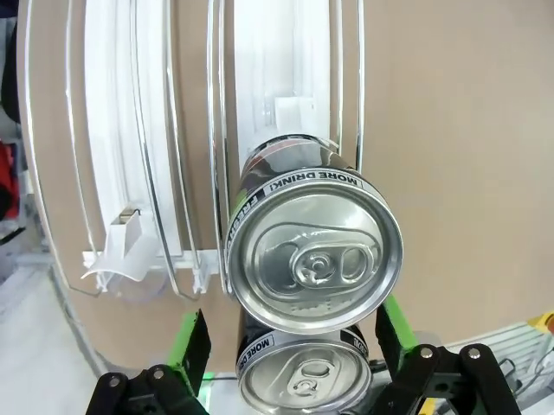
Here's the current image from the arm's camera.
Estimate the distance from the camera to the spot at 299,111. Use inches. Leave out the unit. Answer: 8.4
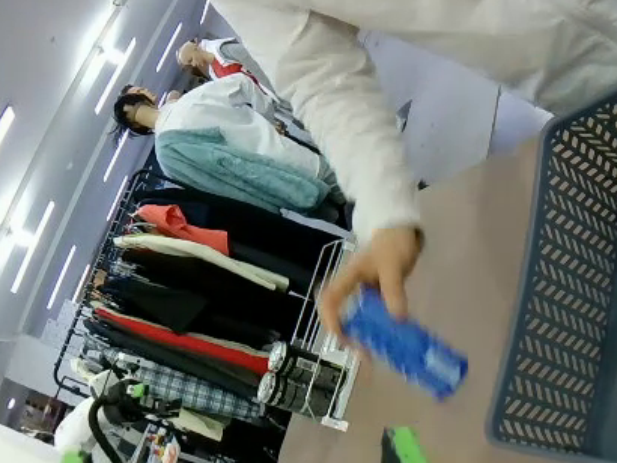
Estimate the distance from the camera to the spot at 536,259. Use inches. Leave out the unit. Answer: 17.5
